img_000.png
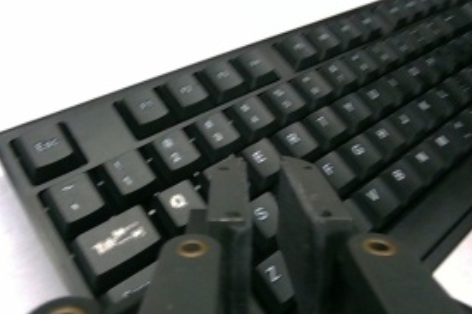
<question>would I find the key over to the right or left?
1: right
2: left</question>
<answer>2</answer>
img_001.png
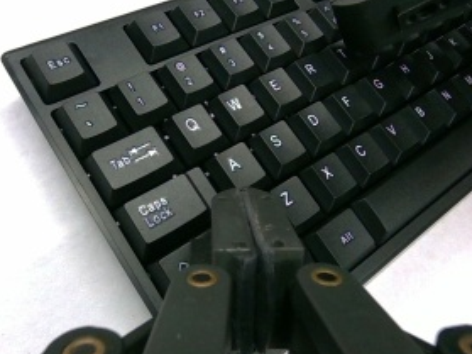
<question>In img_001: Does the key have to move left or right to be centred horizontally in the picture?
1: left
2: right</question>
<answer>2</answer>
